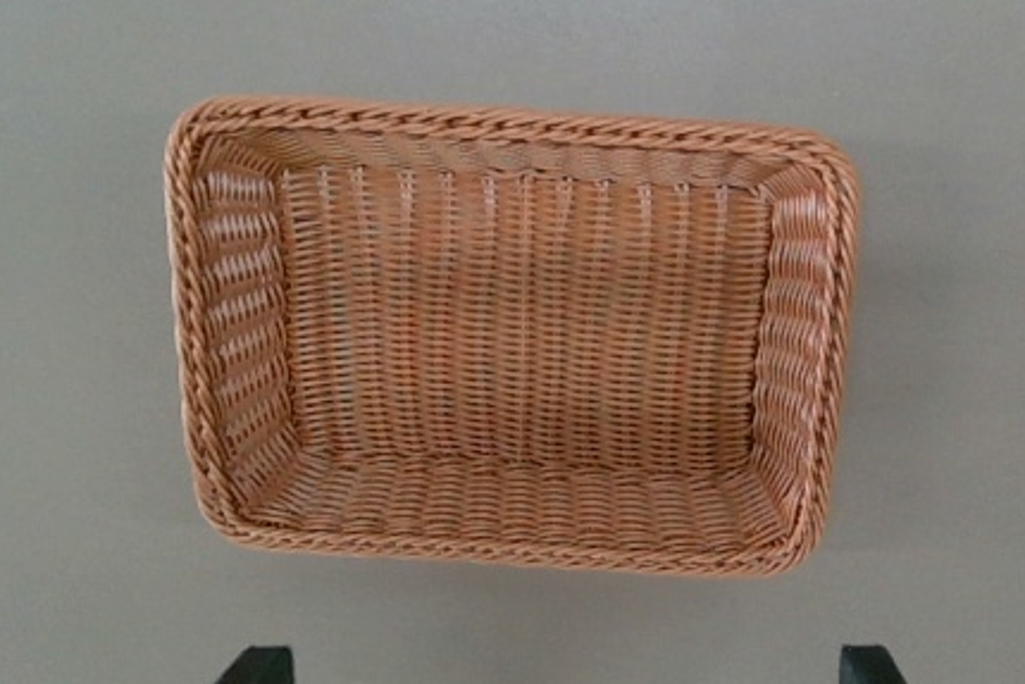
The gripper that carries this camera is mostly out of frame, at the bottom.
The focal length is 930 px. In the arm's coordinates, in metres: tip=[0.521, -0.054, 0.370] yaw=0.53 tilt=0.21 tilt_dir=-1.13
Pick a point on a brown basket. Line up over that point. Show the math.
Brown basket: at (513, 332)
Going straight down, the gripper lands at: (618, 239)
Error right in the picture ≈ -0.061 m
Error up in the picture ≈ -0.053 m
Picture right, in the arm's axes = (cos(yaw), sin(yaw)) = (cos(0.53), sin(0.53)) = (0.863, 0.506)
Picture up, in the arm's axes = (-sin(yaw), cos(yaw)) = (-0.506, 0.863)
Move = error right × picture right + error up × picture up = -0.061 × (0.863, 0.506) + (-0.053) × (-0.506, 0.863) = (-0.026, -0.077) m
New position = tip + move = (0.521, -0.054) + (-0.026, -0.077) = (0.495, -0.131) m
Distance to move = √((-0.026)² + (-0.077)²) = 0.081 m
Lined up to begin with (within 0.02 m)? 0.081 ≥ 0.02, so no
